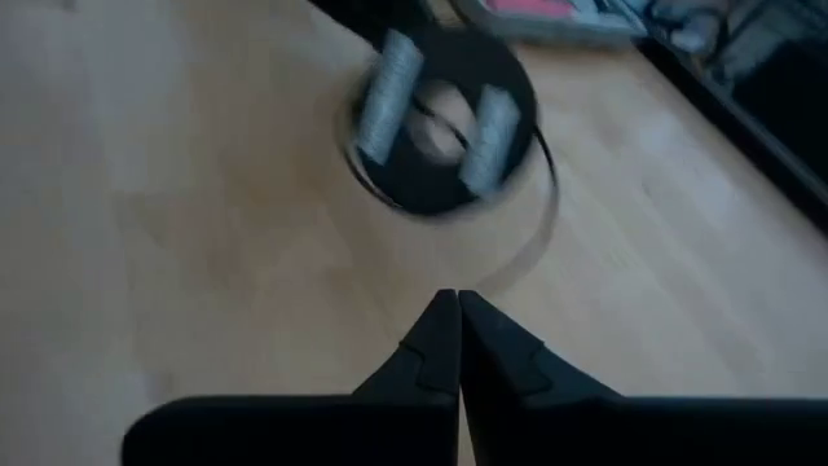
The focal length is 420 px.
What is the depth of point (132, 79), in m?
0.21
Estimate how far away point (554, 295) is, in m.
0.22
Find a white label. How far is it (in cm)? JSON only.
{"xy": [390, 96], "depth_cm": 14.9}
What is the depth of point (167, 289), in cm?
16.1
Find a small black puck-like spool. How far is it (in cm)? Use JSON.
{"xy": [470, 62], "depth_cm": 15.1}
